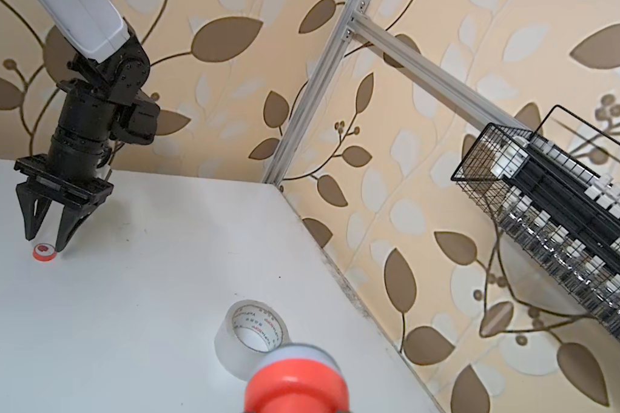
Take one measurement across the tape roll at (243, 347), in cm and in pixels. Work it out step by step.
Physical size ≈ 10.4 cm
Opposite edges: (220, 361), (273, 312)
Apparent size = √((273 - 220)² + (361 - 312)²) = 72 px
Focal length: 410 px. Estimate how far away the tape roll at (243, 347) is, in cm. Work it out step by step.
Depth = focal length · physical size / apparent size = 410 · 10.4 / 72 = 59.2 cm
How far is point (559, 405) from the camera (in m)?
0.603
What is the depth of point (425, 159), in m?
0.767
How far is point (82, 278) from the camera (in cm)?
57.3
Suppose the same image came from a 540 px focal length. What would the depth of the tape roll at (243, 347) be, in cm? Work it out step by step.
Depth = focal length · physical size / apparent size = 540 · 10.4 / 72 = 78.0 cm
